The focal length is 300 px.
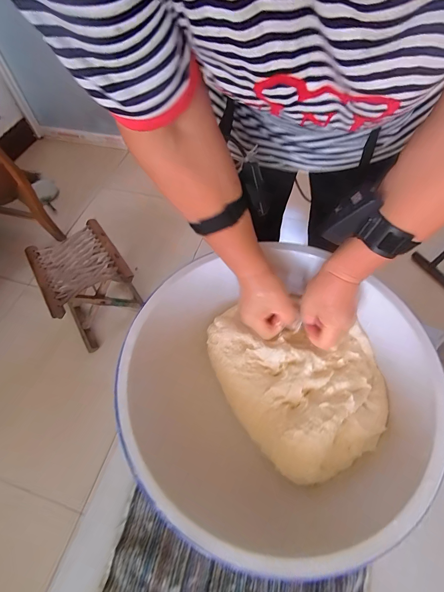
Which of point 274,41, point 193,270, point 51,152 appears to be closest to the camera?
point 274,41

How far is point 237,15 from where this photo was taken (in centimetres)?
19.7

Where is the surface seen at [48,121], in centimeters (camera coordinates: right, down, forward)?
(-92.5, -93.1, 161.7)

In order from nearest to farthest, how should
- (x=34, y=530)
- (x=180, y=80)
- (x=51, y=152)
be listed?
(x=180, y=80) < (x=34, y=530) < (x=51, y=152)

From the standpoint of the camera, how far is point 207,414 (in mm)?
432

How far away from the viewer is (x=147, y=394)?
0.388 meters

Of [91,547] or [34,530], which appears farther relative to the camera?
[34,530]

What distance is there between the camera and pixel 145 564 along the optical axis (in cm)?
38.2

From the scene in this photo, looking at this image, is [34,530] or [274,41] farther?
[34,530]

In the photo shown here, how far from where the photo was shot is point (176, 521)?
0.301 m

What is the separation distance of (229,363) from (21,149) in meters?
1.799

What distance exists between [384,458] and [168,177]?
41.3 centimetres

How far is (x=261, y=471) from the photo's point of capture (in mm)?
407

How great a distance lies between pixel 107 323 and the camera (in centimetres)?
107.1

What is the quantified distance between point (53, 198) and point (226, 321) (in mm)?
1392

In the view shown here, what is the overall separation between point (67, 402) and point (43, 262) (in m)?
0.829

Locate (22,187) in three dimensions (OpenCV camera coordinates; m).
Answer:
(-0.697, -0.380, 1.060)

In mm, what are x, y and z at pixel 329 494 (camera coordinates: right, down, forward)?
(135, 249, 381)

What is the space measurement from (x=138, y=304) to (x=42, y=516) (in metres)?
1.072

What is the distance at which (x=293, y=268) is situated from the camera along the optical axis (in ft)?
1.691

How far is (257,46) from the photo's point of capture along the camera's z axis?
21.6 centimetres

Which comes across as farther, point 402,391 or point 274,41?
point 402,391

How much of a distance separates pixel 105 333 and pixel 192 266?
715 millimetres
